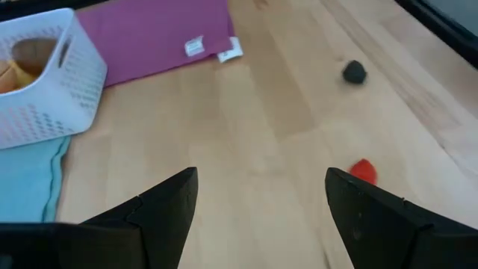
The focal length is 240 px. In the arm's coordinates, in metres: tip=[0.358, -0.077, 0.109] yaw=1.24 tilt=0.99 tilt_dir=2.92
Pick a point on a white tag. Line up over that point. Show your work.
White tag: at (195, 45)
Where the gripper would land: (276, 239)
Error right in the picture ≈ -0.089 m
Error up in the picture ≈ 0.253 m
Picture right, in the arm's axes = (cos(yaw), sin(yaw)) = (cos(1.24), sin(1.24)) = (0.325, 0.946)
Picture up, in the arm's axes = (-sin(yaw), cos(yaw)) = (-0.946, 0.325)
Move = error right × picture right + error up × picture up = -0.089 × (0.325, 0.946) + 0.253 × (-0.946, 0.325) = (-0.268, -0.002) m
Goal = tip + move = (0.358, -0.077) + (-0.268, -0.002) = (0.090, -0.079) m
Length of the move = √((-0.268)² + (-0.002)²) = 0.268 m
Already lined up (within 0.02 m)? 0.268 ≥ 0.02, so no
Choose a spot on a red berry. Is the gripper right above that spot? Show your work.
Red berry: at (363, 171)
Where the gripper would land: (276, 239)
Error right in the picture ≈ 0.080 m
Error up in the picture ≈ 0.050 m
Picture right, in the arm's axes = (cos(yaw), sin(yaw)) = (cos(1.24), sin(1.24)) = (0.325, 0.946)
Picture up, in the arm's axes = (-sin(yaw), cos(yaw)) = (-0.946, 0.325)
Move = error right × picture right + error up × picture up = 0.080 × (0.325, 0.946) + 0.050 × (-0.946, 0.325) = (-0.021, 0.092) m
Goal = tip + move = (0.358, -0.077) + (-0.021, 0.092) = (0.337, 0.015) m
Length of the move = √((-0.021)² + 0.092²) = 0.094 m
Lined up (within 0.02 m)? 0.094 ≥ 0.02, so no
